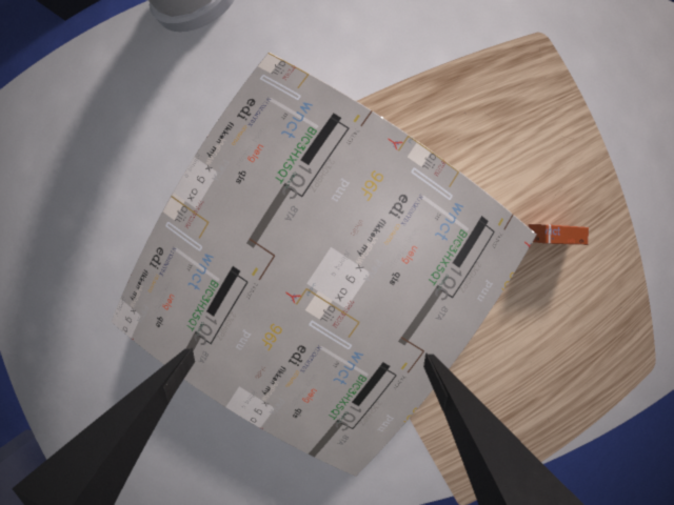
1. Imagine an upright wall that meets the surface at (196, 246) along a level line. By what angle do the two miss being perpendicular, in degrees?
0
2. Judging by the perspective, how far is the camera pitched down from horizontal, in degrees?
85
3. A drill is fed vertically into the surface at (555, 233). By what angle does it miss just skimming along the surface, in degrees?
90
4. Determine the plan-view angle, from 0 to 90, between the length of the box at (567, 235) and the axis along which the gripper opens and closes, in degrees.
0
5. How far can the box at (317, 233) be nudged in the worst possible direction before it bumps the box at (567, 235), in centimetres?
2.1
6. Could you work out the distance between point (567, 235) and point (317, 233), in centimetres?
20.8
